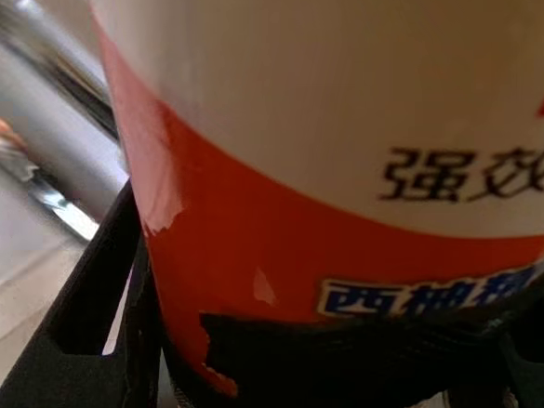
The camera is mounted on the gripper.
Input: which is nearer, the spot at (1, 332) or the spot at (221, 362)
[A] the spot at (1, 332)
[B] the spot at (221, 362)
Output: [B]
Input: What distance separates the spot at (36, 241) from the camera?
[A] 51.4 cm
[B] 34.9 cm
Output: [A]
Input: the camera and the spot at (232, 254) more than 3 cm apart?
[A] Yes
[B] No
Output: [A]
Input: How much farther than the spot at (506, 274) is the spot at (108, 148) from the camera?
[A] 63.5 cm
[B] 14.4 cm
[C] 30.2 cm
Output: [B]
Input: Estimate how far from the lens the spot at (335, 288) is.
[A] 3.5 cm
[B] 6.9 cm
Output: [B]
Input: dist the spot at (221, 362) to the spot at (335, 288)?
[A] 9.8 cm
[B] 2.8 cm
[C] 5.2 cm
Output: [B]
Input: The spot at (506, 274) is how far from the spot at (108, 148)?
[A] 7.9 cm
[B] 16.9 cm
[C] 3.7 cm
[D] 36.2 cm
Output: [B]
